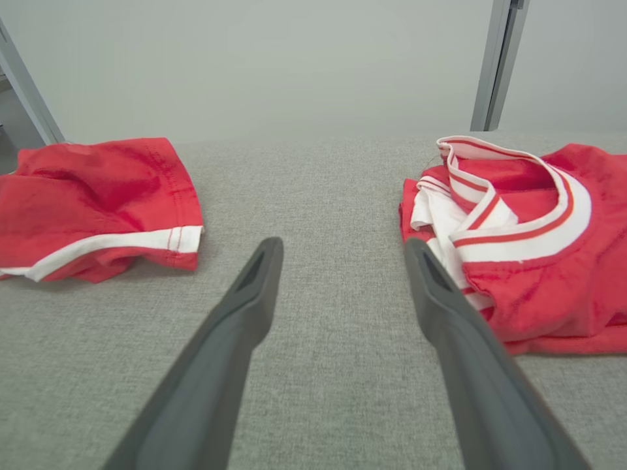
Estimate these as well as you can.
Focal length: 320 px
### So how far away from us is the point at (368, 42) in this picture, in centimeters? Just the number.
57

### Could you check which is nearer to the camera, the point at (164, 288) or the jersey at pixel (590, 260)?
jersey at pixel (590, 260)

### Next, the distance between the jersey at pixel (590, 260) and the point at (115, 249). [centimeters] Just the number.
26

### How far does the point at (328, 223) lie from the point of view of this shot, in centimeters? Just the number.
25

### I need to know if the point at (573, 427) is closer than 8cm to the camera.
nope

